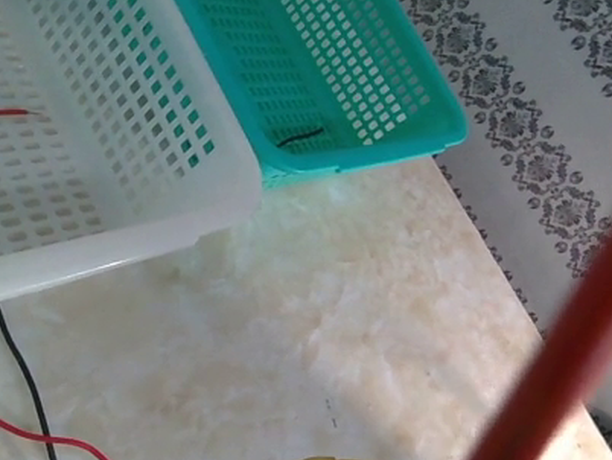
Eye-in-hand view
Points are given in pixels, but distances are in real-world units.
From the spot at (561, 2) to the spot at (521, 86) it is 3.6 in.
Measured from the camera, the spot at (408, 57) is 21.8 in away.
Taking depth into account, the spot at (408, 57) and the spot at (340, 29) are 3.1 in apart.
